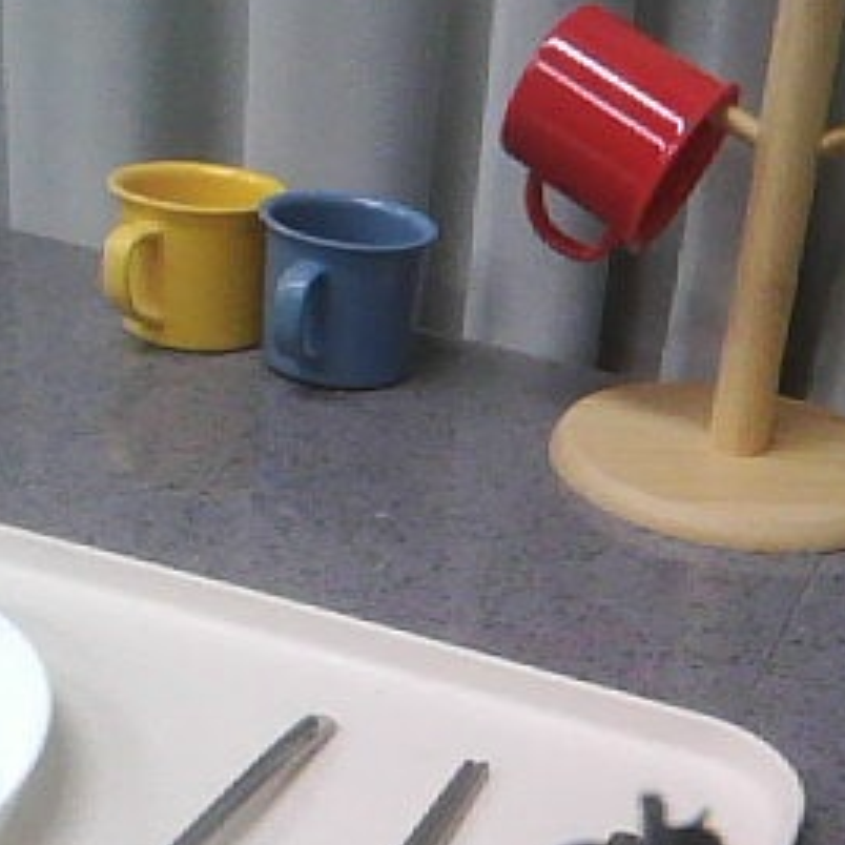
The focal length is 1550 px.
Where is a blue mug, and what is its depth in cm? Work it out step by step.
Position in the image: (345, 266)
Endpoints: (267, 282), (418, 299)
Span in the image = √((418 − 267)² + (299 − 282)²) = 152 px
True span ≈ 6.5 cm
Depth = focal length × true span / span in the image = 1550 × 6.5 / 152 = 66.3 cm
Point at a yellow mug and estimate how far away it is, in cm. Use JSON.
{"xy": [181, 253], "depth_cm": 66.6}
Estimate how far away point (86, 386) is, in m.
0.630
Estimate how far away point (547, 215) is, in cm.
61.6
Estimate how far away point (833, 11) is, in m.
0.553
